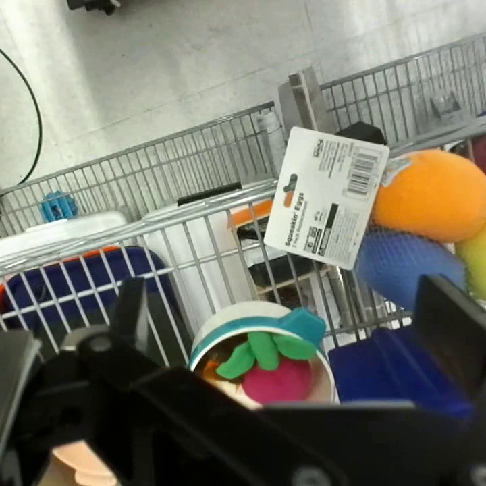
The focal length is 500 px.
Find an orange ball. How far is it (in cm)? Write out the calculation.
Position in the image: (433, 203)
Edge pixels: (425, 236), (447, 152)
Span in pixels = √((447 − 425)² + (236 − 152)²) = 87 px
Actual span ≈ 6.5 cm
Distance from the camera = focal length × actual span ÷ span in pixels = 500 × 6.5 ÷ 87 = 37.4 cm
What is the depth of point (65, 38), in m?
1.097
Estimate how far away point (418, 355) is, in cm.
38.9
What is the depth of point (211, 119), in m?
1.132
